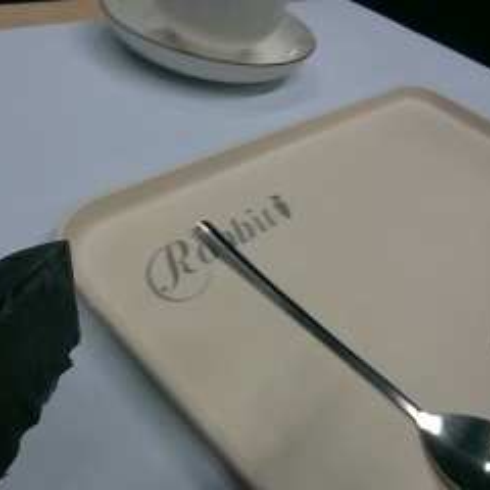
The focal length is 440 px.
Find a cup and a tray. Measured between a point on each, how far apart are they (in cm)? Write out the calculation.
Cup: at (217, 25), depth ≈ 32.1 cm
Tray: at (382, 203), depth ≈ 28.3 cm
Difference in the image plane ≈ 17.2 cm
Depth difference = 32.1 − 28.3 = 3.8 cm
Straight-line distance = √(difference in the image plane² + depth difference²) = √(17.2² + 3.8²) = 17.6 cm
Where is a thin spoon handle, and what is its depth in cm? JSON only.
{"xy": [211, 237], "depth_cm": 22.3}
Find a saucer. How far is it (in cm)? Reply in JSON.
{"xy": [197, 64], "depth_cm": 31.5}
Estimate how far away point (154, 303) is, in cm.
18.6
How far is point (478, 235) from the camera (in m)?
0.28
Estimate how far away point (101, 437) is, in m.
0.15
